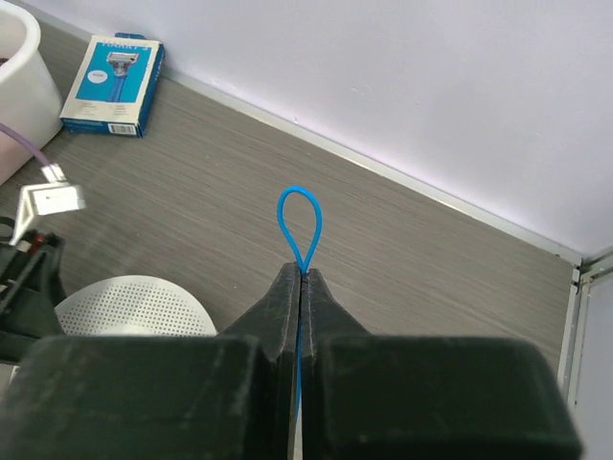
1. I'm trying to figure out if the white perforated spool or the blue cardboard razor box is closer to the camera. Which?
the white perforated spool
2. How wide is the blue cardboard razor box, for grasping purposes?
118 mm
